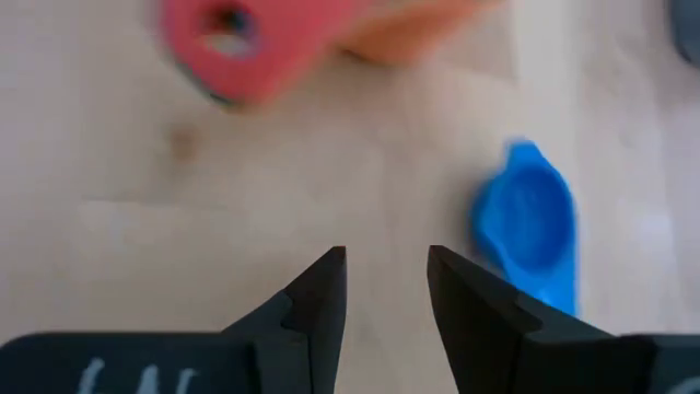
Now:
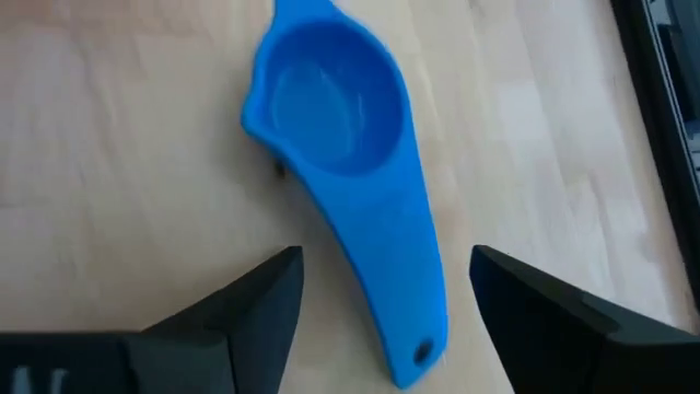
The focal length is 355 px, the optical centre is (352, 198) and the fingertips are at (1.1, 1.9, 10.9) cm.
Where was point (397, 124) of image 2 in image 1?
[566, 237]
